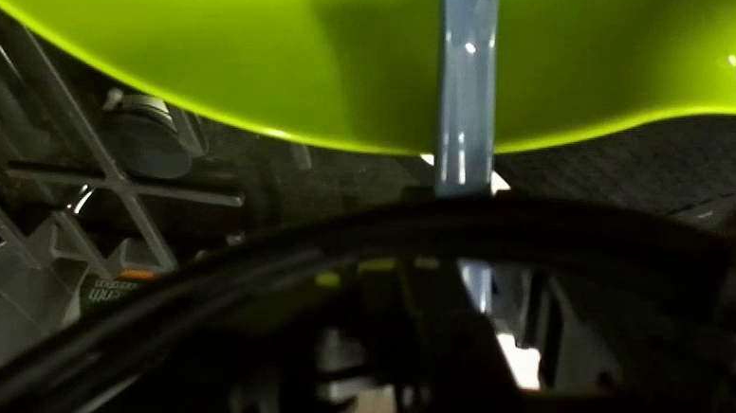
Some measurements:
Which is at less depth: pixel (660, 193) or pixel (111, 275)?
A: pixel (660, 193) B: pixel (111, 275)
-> A
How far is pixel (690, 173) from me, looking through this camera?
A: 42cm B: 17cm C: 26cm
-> C
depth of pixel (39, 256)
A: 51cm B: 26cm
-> A
